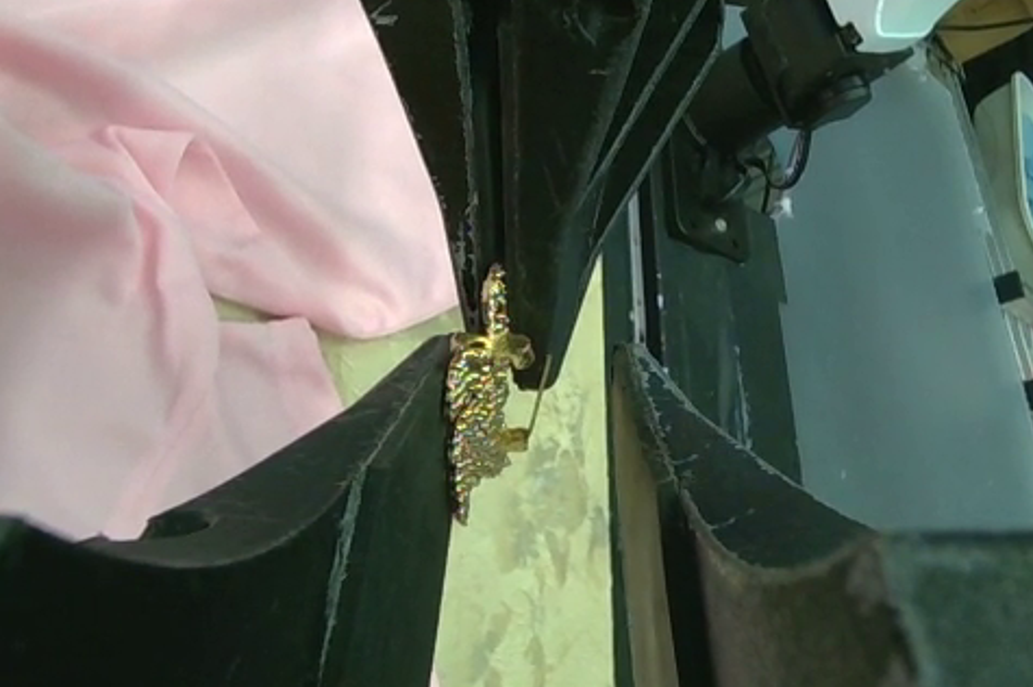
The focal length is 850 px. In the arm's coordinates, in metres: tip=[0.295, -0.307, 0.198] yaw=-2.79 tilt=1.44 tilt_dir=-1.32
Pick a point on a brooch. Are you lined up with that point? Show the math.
Brooch: at (479, 403)
Where the gripper would land if lowered straight down: (537, 357)
Error right in the picture ≈ -0.010 m
Error up in the picture ≈ -0.011 m
Picture right, in the arm's axes = (cos(yaw), sin(yaw)) = (cos(-2.79), sin(-2.79)) = (-0.939, -0.344)
Picture up, in the arm's axes = (-sin(yaw), cos(yaw)) = (0.344, -0.939)
Move = error right · picture right + error up · picture up = -0.010 · (-0.939, -0.344) + (-0.011) · (0.344, -0.939) = (0.006, 0.014) m
Goal = tip + move = (0.295, -0.307) + (0.006, 0.014) = (0.301, -0.293) m
Distance to move = √(0.006² + 0.014²) = 0.015 m
Lined up (within 0.02 m)? 0.015 < 0.02, so yes
